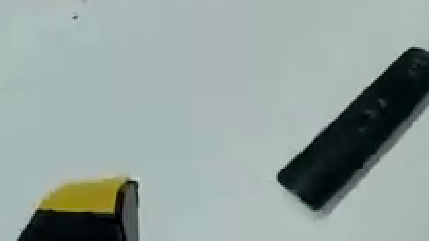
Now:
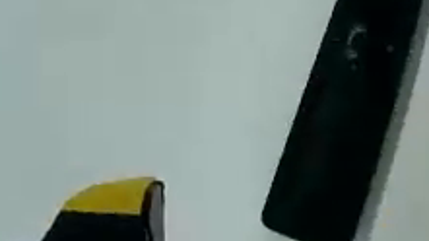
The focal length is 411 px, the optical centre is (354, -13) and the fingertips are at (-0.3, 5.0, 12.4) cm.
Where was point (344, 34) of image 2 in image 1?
[371, 100]
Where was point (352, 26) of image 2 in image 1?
[377, 99]
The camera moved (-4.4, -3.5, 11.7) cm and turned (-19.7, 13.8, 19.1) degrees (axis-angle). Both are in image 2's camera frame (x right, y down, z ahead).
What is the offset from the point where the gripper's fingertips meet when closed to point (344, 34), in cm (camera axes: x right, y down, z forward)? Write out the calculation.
Same point in image 1: (371, 100)
Lens distortion: small
Corrected for the turn = (371, 100) rotated by (19.7, -13.8, -19.1) degrees = (285, -37)
Shift in y = -37 - 34 = -71 px
Pixels from centre = -37 - (-13) = -24 px
Depth = (focal length * move down - pixels from centre * move ahead) / shift = (411 * (-3.5) - (-24) * 11.7) / (-71) = (-1438.5 - (-280.8)) / (-71) = -1157.7 / (-71) = 16.3 cm
Right of the camera = (x - centre x) * depth / focal length = (344 - 354) * 16.3 / 411 = -0.4 cm
Down from the camera = (y - centre y) * depth / focal length = (34 - (-13)) * 16.3 / 411 = 1.9 cm
From the fingertips = (right, down, depth) - fingertips = (-0.4, 1.9, 16.3) - (-0.3, 5.0, 12.4) = (-0.1, -3.1, 3.9) cm
If I closed now, would that point be between the fingertips? no
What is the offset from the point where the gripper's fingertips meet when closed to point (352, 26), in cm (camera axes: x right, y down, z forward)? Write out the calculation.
Same point in image 1: (377, 99)
Lens distortion: small
Corrected for the turn = (377, 99) rotated by (19.7, -13.8, -19.1) degrees = (290, -40)
Shift in y = -40 - 26 = -66 px
Pixels from centre = -40 - (-13) = -27 px
Depth = (focal length * move down - pixels from centre * move ahead) / shift = (411 * (-3.5) - (-27) * 11.7) / (-66) = (-1438.5 - (-315.9)) / (-66) = -1122.6 / (-66) = 17.0 cm
Right of the camera = (x - centre x) * depth / focal length = (352 - 354) * 17.0 / 411 = -0.1 cm
Down from the camera = (y - centre y) * depth / focal length = (26 - (-13)) * 17.0 / 411 = 1.6 cm
From the fingertips = (right, down, depth) - fingertips = (-0.1, 1.6, 17.0) - (-0.3, 5.0, 12.4) = (0.2, -3.4, 4.6) cm
If I closed now, would that point be between the fingertips? no
